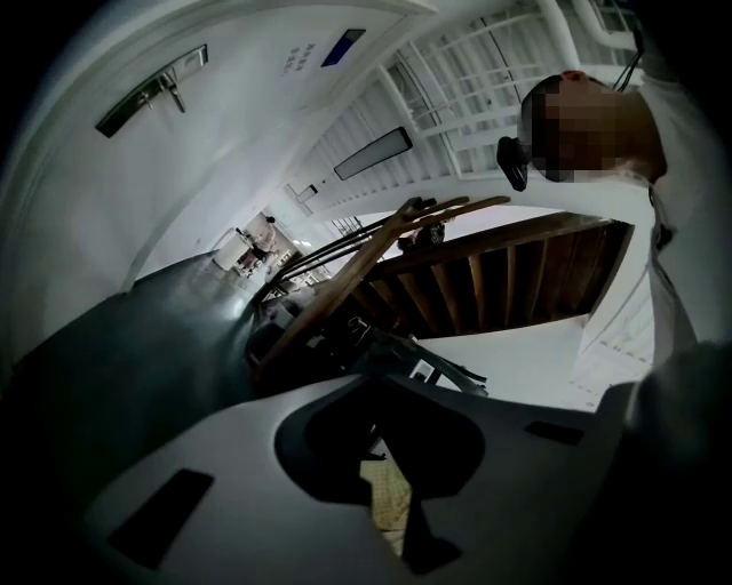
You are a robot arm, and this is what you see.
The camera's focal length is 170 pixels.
checking depth order, the surface at (255, 318) or the wooden staircase at (503, 281) nearer the camera? If something is missing from the image, reply "null". -> The wooden staircase at (503, 281)
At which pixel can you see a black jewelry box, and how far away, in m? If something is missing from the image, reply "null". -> null
